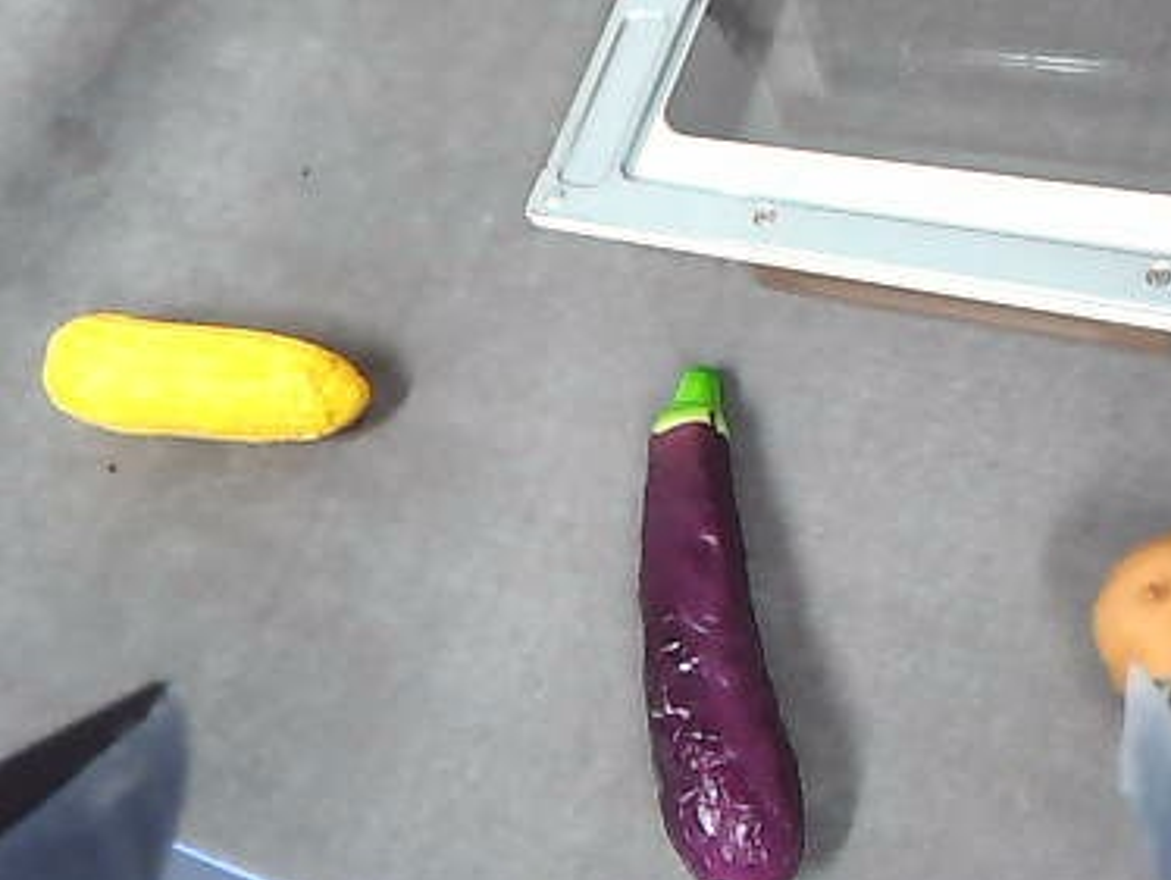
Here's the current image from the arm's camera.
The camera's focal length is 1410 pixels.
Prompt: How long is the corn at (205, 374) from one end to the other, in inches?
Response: 4.9 in.

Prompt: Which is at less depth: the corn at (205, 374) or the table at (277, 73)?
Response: The corn.

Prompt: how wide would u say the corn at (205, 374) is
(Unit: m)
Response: 0.041 m.

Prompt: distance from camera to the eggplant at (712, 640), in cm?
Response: 40.7 cm.

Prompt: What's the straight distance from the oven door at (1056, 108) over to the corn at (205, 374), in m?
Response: 0.307 m.

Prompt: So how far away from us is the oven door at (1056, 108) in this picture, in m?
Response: 0.478 m.

